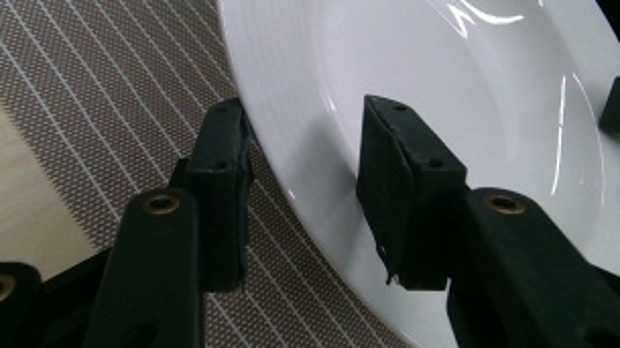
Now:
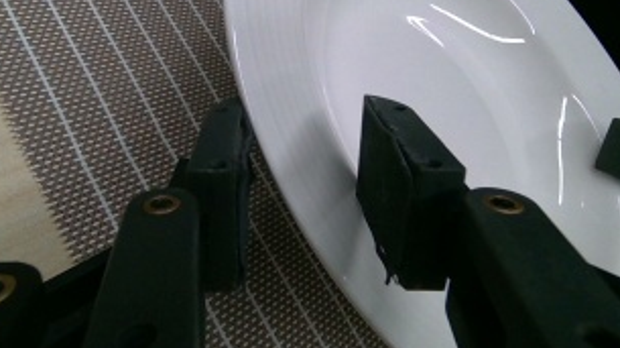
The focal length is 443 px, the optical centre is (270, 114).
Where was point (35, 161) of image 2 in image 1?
[29, 139]
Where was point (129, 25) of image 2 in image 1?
[88, 33]
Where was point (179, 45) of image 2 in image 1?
[131, 45]
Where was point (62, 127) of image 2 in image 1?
[46, 113]
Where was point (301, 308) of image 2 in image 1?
hidden
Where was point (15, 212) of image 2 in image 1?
[20, 175]
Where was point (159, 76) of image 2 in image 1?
[117, 70]
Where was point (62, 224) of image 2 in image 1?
[55, 181]
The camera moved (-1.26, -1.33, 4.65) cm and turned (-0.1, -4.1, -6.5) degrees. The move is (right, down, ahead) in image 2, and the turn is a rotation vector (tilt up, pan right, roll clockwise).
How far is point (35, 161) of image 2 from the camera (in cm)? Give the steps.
Match in image 1: (29, 139)
Lens distortion: small
Without the rotation = (29, 139) rotated by (0.1, 4.1, 6.5) degrees = (67, 113)
Disparity in y = 113 - 161 = -48 px
Pixels from centre = 113 - 114 = -1 px
Depth = (focal length * move down - pixels from centre * move ahead) / disparity = (443 * (-1.33) - (-1) * 4.65) / (-48) = (-589.19 - (-4.65)) / (-48) = -584.54 / (-48) = 12.2 cm
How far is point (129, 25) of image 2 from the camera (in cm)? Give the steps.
Match in image 1: (88, 33)
Lens distortion: small
Without the rotation = (88, 33) rotated by (0.1, 4.1, 6.5) degrees = (134, 16)
Disparity in y = 16 - 25 = -9 px, too small to triangulate
Depth by eye ~ 15.5 cm
